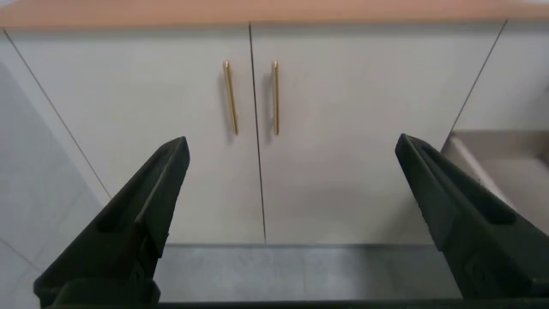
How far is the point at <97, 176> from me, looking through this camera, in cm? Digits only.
69
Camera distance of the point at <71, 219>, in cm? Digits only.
67
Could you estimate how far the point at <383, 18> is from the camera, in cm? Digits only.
43
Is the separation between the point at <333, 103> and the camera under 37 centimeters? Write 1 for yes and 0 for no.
0
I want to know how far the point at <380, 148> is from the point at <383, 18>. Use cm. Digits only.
29
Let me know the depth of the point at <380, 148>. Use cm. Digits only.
63
